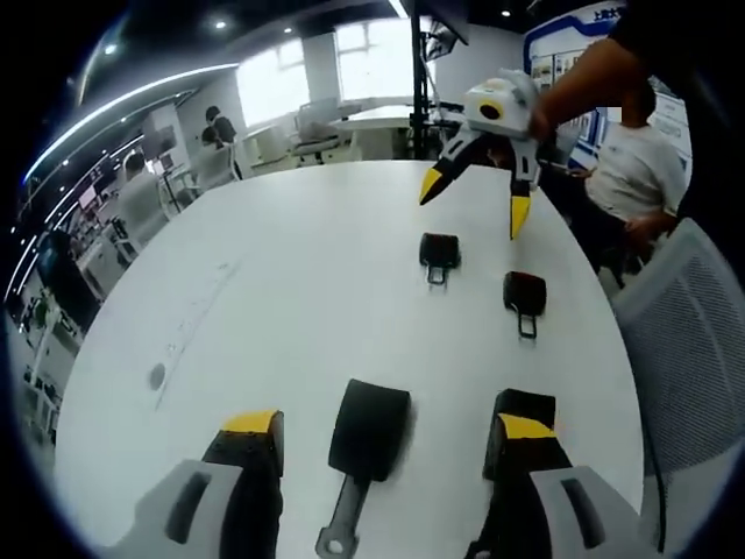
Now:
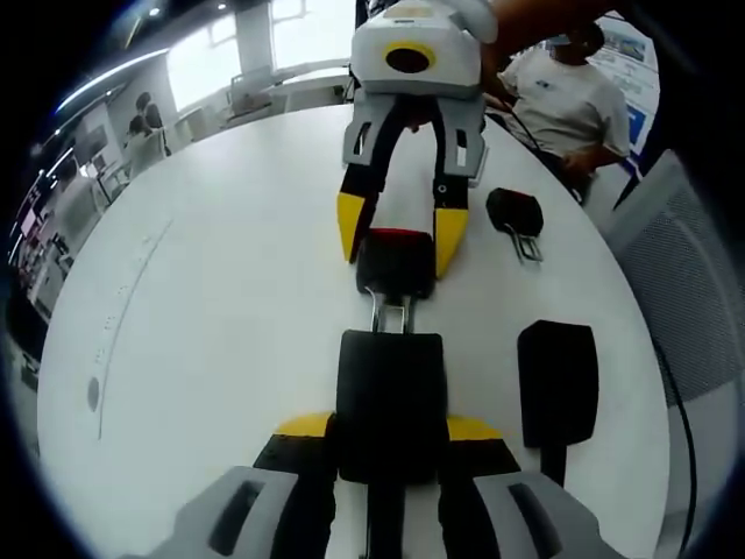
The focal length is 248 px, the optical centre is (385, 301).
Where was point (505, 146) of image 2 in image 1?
[541, 213]
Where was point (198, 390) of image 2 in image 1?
[265, 397]
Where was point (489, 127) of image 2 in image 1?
[531, 190]
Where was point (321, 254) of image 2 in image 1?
[367, 317]
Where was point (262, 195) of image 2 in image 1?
[326, 254]
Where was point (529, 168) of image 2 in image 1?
[557, 238]
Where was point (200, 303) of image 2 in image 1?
[273, 337]
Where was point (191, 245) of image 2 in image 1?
[266, 287]
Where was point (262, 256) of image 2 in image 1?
[323, 311]
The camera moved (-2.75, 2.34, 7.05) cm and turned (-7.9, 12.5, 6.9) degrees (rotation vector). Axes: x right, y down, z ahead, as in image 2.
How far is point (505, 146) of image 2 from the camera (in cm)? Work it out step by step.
Match in image 1: (541, 213)
Lens distortion: too large to triangulate
Depth ~ 34.3 cm
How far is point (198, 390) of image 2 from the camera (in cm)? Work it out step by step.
Match in image 1: (265, 397)
Lens distortion: too large to triangulate
Depth ~ 12.2 cm
